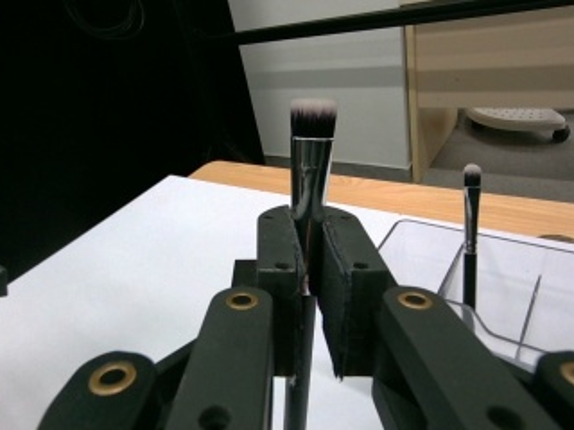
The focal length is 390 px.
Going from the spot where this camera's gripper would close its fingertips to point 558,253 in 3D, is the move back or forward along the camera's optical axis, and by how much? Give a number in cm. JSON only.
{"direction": "forward", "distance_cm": 10.7}

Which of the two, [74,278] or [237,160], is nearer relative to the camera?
[74,278]

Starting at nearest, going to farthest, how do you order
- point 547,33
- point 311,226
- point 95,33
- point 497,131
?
point 311,226 → point 547,33 → point 95,33 → point 497,131

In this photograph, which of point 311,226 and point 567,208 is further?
point 567,208

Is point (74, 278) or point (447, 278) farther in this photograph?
point (74, 278)

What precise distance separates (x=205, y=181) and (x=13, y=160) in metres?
0.797

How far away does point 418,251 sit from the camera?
26.8 centimetres

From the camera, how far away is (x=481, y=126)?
74.41 inches

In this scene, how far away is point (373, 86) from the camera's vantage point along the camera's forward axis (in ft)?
4.776

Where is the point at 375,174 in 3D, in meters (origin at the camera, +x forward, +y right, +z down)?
(1.663, 0.372, -0.170)

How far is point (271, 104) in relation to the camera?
174.3 cm

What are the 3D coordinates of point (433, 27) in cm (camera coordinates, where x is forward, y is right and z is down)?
(126.1, 46.6, -60.0)

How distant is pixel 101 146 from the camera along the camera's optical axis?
1315 mm

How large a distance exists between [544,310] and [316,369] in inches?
6.18

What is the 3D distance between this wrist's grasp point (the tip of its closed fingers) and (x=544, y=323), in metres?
0.206

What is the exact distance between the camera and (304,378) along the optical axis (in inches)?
3.80

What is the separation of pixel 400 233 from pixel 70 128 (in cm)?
125.7

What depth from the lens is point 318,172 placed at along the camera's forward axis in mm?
95

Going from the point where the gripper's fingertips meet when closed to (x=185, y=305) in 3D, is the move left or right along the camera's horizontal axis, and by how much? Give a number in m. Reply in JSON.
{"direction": "left", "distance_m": 0.106}

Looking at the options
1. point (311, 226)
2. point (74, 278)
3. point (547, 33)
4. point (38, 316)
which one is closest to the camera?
point (311, 226)

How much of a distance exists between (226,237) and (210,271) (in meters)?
0.061

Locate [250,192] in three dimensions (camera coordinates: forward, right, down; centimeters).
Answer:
(55.7, -5.3, -3.2)

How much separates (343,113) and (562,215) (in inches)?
48.70

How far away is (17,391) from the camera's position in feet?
1.104

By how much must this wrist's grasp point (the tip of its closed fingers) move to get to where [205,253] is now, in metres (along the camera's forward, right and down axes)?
(0.343, -0.100, 0.039)

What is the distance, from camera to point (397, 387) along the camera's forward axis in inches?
2.77

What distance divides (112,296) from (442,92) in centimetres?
130.3
